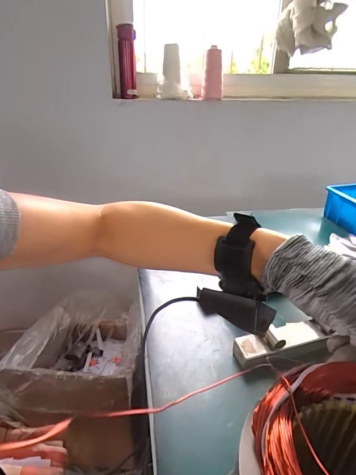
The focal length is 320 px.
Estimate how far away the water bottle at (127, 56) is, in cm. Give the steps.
Edge pixels: (125, 23), (130, 98)
Actual span ~ 24.2 cm
Span in pixels = sqrt((130 - 125)**2 + (98 - 23)**2) = 75 px
Distance = focal length * actual span / span in pixels = 320 * 24.2 / 75 = 103.3 cm
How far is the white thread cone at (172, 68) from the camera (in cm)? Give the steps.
Edge pixels: (174, 43), (174, 99)
Actual span ~ 18.8 cm
Span in pixels = 99 - 43 = 56 px
Distance = focal length * actual span / span in pixels = 320 * 18.8 / 56 = 107.4 cm
